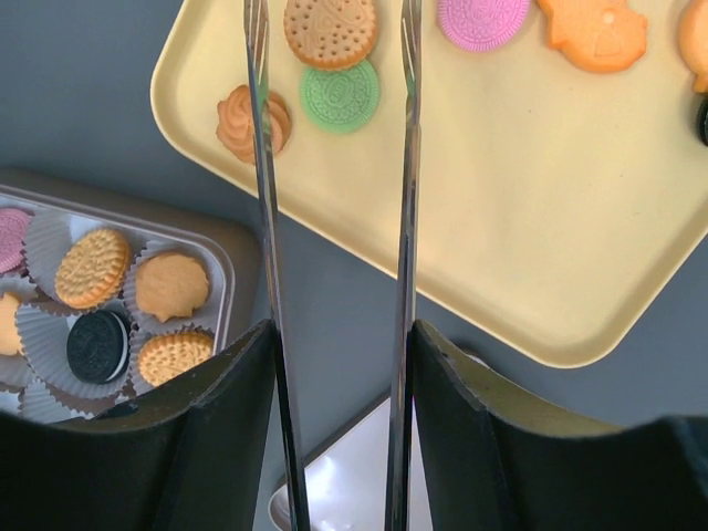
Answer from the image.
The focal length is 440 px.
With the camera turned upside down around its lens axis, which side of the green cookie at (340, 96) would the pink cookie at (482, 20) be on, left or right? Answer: Left
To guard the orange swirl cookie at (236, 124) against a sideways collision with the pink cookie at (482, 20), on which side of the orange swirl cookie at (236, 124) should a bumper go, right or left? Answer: Right
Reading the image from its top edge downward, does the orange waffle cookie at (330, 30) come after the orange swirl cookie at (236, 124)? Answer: No
